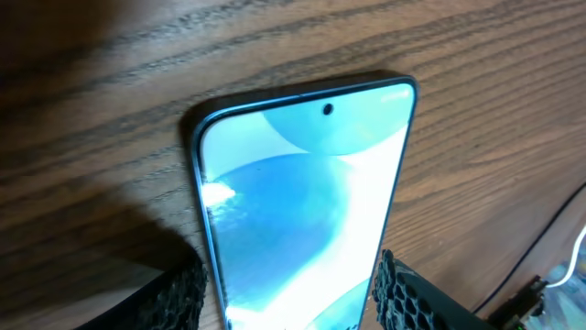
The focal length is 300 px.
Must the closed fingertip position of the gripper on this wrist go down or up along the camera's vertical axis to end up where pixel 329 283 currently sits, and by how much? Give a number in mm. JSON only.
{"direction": "down", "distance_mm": 19}

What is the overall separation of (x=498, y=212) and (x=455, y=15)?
0.20 m

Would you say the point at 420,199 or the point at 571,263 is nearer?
the point at 420,199

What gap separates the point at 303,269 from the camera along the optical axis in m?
0.12

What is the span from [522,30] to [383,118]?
3.67 inches

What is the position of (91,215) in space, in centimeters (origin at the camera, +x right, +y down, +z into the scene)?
(-4.9, 1.2, 7.2)

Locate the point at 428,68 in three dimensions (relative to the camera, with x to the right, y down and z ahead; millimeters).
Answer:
(51, -36, 111)

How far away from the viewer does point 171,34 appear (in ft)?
0.20

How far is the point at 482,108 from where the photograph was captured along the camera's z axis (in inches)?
5.76

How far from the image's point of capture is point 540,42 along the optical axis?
145mm

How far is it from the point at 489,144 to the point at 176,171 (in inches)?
6.72

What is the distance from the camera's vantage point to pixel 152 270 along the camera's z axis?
0.292 ft

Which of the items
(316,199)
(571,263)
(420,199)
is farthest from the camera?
(571,263)

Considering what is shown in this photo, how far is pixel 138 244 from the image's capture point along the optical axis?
0.270ft

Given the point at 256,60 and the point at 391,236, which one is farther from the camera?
the point at 391,236

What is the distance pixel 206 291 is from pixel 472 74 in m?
0.14

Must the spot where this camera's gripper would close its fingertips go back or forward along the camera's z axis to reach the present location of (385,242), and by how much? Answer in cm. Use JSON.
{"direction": "forward", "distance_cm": 6.5}

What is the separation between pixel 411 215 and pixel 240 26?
134 mm

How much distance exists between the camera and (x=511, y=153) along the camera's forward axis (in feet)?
0.64

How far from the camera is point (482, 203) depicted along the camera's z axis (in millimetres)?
211

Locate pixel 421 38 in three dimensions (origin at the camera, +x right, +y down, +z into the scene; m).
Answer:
(0.044, -0.044, 0.102)

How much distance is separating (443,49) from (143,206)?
0.376 feet

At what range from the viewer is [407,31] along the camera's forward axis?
0.318ft

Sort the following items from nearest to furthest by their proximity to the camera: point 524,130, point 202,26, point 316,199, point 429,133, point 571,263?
1. point 202,26
2. point 316,199
3. point 429,133
4. point 524,130
5. point 571,263

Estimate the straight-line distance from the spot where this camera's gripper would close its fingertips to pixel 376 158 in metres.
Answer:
0.05

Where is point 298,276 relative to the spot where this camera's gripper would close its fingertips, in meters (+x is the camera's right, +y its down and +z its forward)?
(0.003, 0.010, 0.021)

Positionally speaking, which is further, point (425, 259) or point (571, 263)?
point (571, 263)
